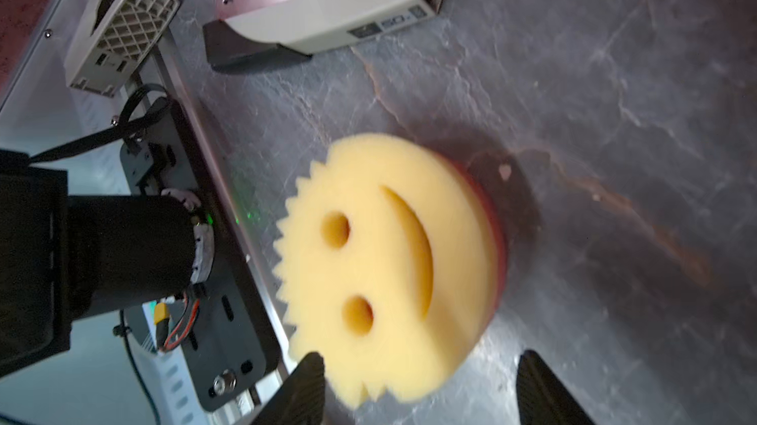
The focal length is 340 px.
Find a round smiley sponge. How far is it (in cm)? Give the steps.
Pixel: (389, 248)
Opposite edges: (297, 195), (472, 347)
Size in pixels = √((472 − 297)² + (347 − 195)²) = 232 px
Actual size ≈ 9.5 cm
Distance from the camera = focal length × actual size ÷ size in pixels = 340 × 9.5 ÷ 232 = 13.9 cm
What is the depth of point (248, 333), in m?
0.204
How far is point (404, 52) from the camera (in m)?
0.178
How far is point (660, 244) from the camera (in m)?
0.130
